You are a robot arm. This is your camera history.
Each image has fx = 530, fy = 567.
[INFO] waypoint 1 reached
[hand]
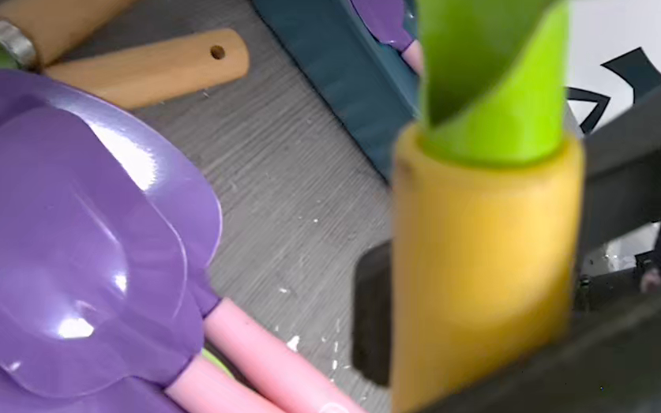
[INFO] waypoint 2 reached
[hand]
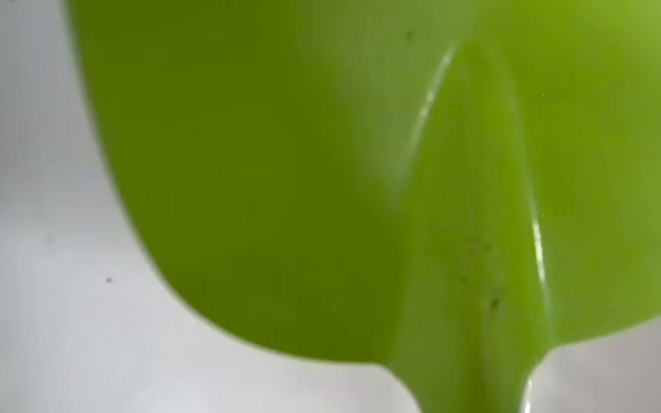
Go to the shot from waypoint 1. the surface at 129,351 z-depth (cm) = 22.0
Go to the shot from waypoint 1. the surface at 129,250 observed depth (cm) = 22.5
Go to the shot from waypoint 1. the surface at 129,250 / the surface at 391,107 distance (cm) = 15.0
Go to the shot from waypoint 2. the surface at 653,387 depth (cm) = 10.3
